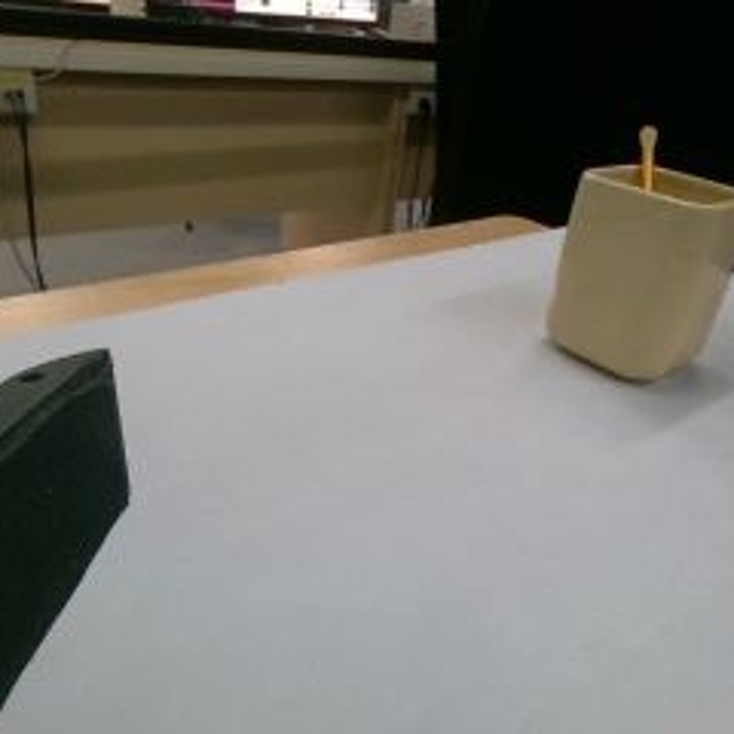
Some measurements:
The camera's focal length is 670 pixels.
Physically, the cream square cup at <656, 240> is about 0.14 meters in length.
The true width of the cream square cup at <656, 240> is 0.09 meters.
